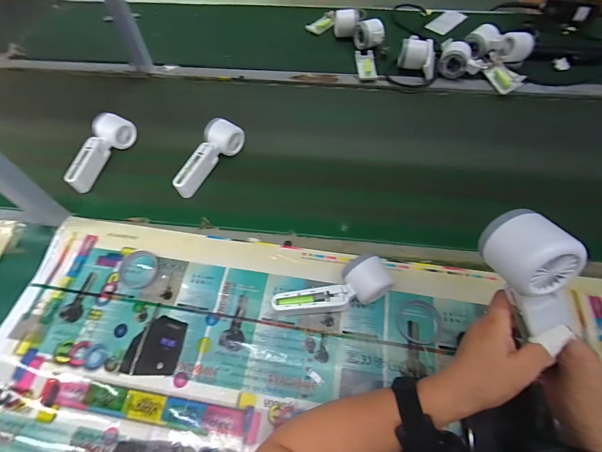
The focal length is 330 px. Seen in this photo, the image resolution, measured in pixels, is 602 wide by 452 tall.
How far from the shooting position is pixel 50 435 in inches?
15.55

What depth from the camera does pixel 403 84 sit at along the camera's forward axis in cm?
72.9

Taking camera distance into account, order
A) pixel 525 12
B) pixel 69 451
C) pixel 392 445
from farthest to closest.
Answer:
1. pixel 525 12
2. pixel 69 451
3. pixel 392 445

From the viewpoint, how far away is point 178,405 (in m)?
0.41

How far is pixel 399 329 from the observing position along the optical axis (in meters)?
0.45

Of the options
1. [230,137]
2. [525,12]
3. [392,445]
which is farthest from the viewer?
[525,12]

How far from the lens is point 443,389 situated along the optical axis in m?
0.31

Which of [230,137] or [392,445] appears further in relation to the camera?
[230,137]

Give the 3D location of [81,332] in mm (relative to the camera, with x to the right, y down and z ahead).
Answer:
(-311, 151, 464)

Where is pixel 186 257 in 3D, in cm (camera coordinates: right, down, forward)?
(-18.1, 5.0, 51.8)

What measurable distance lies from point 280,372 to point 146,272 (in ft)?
0.84

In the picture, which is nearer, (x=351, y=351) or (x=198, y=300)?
(x=351, y=351)

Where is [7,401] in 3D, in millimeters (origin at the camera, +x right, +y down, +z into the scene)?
(-373, 223, 417)

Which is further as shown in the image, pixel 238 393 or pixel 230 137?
pixel 230 137

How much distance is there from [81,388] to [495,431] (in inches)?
20.04

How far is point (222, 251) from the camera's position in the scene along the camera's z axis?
0.52m

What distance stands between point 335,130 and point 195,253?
13.72 inches

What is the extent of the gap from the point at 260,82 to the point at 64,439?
28.07 inches

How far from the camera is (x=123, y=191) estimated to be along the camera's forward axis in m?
0.66

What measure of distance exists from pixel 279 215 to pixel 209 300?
0.28 metres

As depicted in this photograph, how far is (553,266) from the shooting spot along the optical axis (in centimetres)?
25.3

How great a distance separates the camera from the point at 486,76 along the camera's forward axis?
0.72 meters

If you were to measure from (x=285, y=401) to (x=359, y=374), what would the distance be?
0.327 ft
